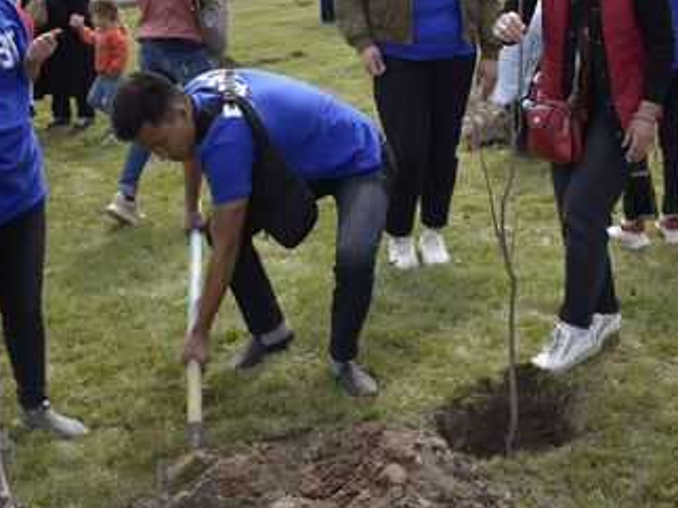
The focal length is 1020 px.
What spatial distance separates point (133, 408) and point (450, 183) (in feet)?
6.88

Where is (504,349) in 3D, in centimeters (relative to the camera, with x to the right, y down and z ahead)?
(74, 42, 448)

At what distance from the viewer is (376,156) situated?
4358 millimetres

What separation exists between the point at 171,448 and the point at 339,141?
1369 mm

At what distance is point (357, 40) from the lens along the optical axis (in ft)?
16.6

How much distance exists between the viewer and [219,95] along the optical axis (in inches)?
150

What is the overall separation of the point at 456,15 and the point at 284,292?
5.53 ft

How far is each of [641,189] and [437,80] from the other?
1450 millimetres

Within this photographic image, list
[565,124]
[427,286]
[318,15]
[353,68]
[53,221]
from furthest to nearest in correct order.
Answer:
[318,15]
[353,68]
[53,221]
[427,286]
[565,124]

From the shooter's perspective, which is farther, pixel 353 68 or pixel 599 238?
pixel 353 68

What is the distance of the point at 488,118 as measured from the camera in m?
7.73

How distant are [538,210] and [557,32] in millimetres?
2365

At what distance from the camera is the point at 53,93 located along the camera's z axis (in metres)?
9.50

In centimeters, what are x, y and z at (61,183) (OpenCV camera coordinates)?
(-204, -53, 782)

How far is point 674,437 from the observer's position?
362cm

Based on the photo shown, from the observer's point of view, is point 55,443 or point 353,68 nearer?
point 55,443

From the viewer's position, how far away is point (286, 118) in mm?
4013

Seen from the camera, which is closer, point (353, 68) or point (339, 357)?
point (339, 357)

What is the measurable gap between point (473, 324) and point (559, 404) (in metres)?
0.80

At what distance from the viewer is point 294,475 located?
3.59 meters

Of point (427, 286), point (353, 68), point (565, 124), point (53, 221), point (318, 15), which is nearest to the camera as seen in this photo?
point (565, 124)

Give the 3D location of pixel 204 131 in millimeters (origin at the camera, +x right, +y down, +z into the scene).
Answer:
(-474, -440, 3694)

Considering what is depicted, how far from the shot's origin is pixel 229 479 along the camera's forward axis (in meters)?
3.50
